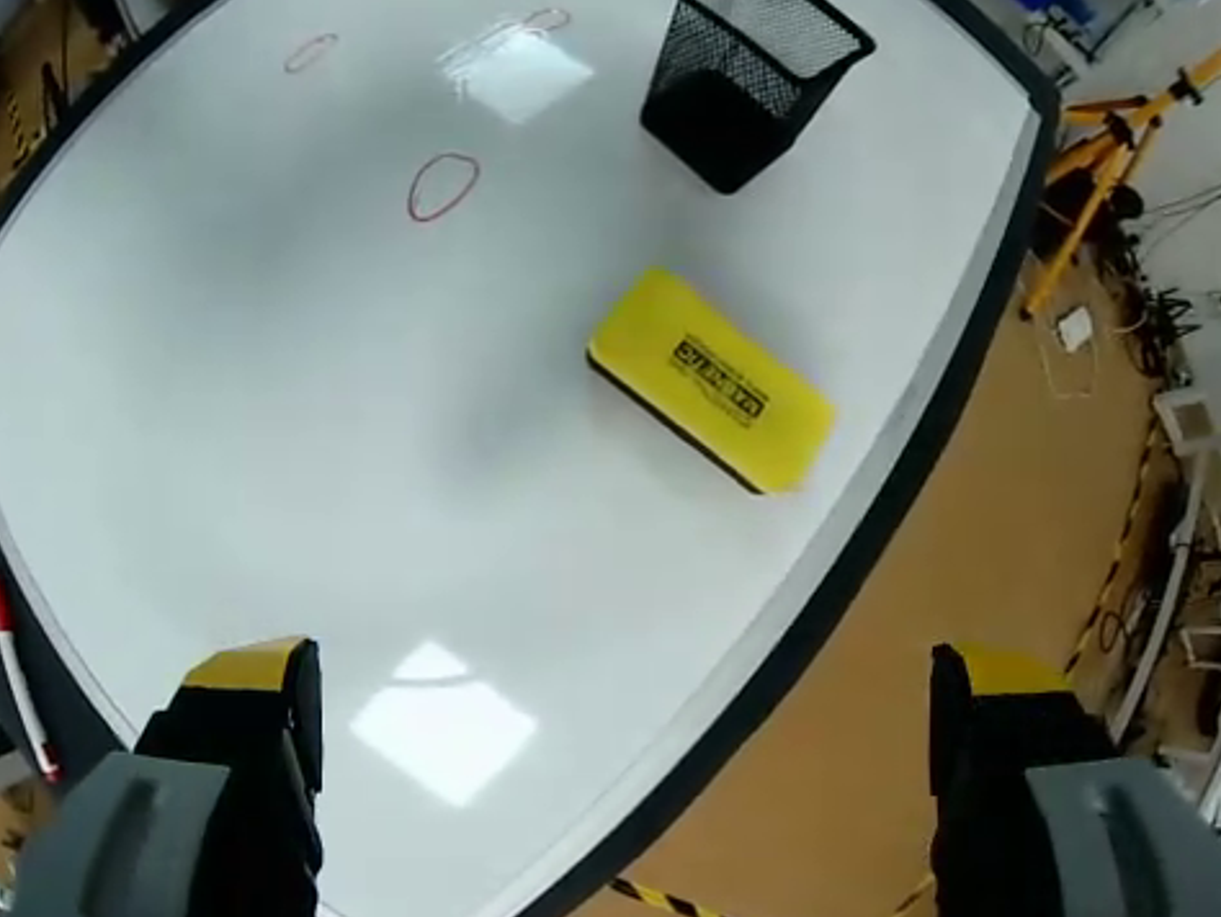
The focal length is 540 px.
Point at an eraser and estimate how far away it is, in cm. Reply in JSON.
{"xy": [709, 379], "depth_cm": 22.8}
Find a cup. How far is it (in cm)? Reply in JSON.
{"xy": [748, 68], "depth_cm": 19.1}
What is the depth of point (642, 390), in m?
0.226
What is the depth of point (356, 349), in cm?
22.8
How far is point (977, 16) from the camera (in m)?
0.401
